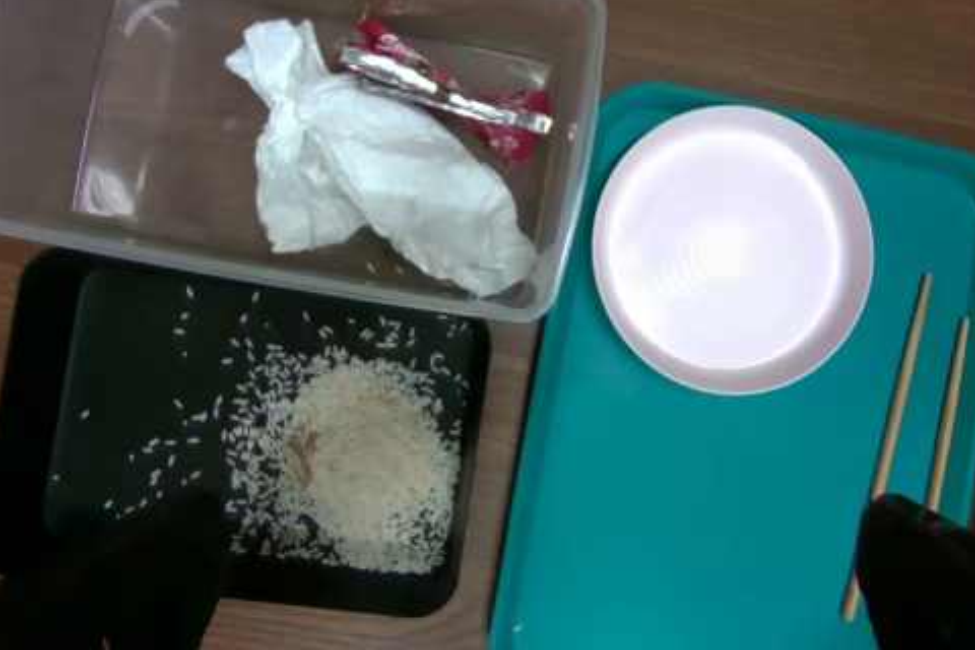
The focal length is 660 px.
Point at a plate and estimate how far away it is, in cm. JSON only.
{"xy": [732, 220], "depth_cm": 44.4}
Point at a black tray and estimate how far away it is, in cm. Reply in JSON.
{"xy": [126, 372], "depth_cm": 40.7}
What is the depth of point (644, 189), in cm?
43.8
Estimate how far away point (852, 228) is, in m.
0.440
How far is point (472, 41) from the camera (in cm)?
42.9
